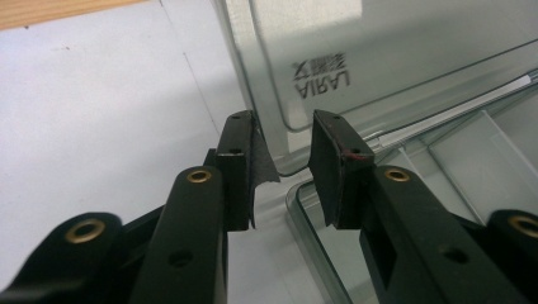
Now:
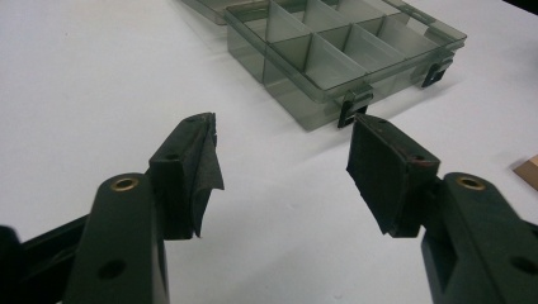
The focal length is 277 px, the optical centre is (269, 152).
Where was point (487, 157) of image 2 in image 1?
out of view
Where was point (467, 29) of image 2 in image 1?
out of view
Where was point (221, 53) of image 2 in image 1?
[271, 221]
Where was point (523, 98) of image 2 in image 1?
out of view
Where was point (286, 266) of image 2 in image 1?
out of view
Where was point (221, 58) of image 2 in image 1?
[270, 238]
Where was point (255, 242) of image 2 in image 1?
out of view
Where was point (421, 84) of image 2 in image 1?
out of view
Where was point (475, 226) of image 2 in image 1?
on the gripper
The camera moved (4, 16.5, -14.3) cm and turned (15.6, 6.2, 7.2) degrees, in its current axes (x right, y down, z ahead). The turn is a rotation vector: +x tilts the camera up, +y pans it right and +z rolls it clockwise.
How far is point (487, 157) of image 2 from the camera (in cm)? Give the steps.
Match in image 1: out of view, so can't triangulate
Depth ≈ 22.1 cm
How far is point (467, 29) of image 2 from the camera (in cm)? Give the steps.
Match in image 1: out of view, so can't triangulate
Depth ≈ 38.5 cm
